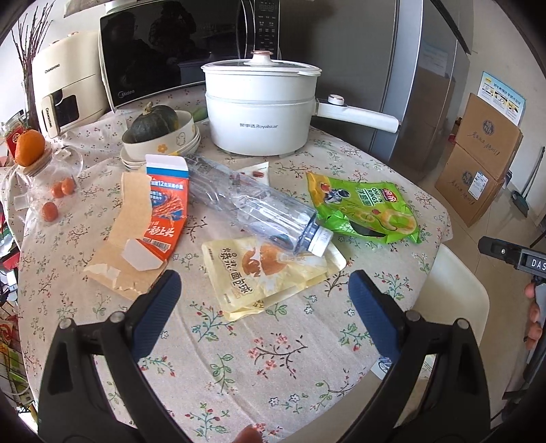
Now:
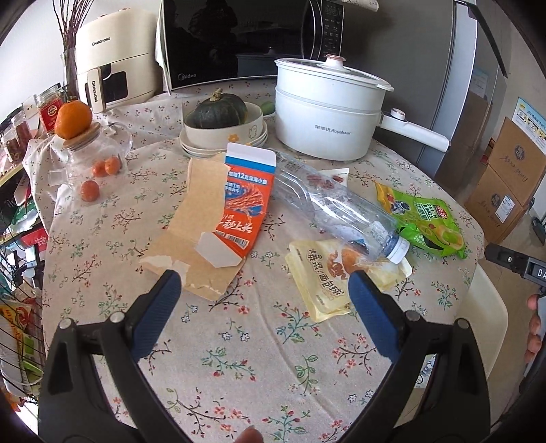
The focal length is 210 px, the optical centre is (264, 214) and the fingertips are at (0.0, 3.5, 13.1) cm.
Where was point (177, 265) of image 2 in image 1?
[110, 271]
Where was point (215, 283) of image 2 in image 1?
[138, 285]
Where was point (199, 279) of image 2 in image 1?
[126, 282]
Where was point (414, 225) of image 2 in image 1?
[341, 212]
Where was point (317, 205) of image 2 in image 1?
[236, 204]
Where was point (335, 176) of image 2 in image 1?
[255, 171]
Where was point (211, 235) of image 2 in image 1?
[135, 241]
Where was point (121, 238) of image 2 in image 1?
[73, 251]
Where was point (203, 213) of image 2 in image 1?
[134, 222]
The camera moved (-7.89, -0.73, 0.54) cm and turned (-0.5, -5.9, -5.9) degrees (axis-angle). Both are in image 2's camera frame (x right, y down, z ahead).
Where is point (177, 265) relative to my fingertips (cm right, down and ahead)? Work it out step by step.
Match in image 1: (110, 271)
Lens distortion: too large to triangulate
Depth ≈ 22.2 cm
Right of the camera ≈ -10.0 cm
Down from the camera ≈ 5.8 cm
From the fingertips = (right, down, depth) − fingertips = (-10.0, 5.8, 22.2) − (0.0, 3.5, 13.1) = (-10.0, 2.3, 9.1) cm
Is that point where the fingertips would close? no
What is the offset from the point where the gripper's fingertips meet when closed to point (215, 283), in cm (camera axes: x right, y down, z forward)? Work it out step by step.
Match in image 1: (138, 285)
Lens distortion: too large to triangulate
Depth ≈ 21.0 cm
Right of the camera ≈ -5.2 cm
Down from the camera ≈ 7.3 cm
From the fingertips = (right, down, depth) − fingertips = (-5.2, 7.3, 21.0) − (0.0, 3.5, 13.1) = (-5.2, 3.8, 7.9) cm
Is that point where the fingertips would close? no
